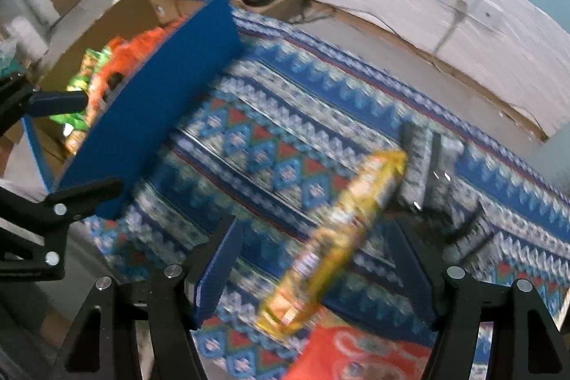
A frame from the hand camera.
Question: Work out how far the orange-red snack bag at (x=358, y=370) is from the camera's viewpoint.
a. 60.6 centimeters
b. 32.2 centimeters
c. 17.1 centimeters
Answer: c. 17.1 centimeters

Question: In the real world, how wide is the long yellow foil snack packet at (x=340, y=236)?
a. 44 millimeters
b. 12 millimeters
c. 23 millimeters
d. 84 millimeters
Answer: a. 44 millimeters

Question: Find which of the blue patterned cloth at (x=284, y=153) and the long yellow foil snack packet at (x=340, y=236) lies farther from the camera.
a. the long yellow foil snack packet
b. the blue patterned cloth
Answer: b. the blue patterned cloth

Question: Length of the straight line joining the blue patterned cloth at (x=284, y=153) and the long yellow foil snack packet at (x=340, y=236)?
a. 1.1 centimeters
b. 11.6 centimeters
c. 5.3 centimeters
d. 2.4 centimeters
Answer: b. 11.6 centimeters

